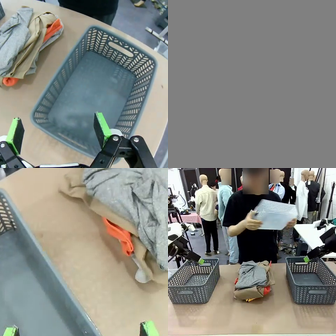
The depth of the surface at (96, 255) exceeds that of the surface at (147, 202) by 7.5 centimetres.
The depth of the surface at (23, 201) exceeds that of the surface at (42, 334) by 10.0 centimetres.
The depth of the surface at (39, 171) exceeds that of the surface at (125, 199) by 13.9 centimetres.
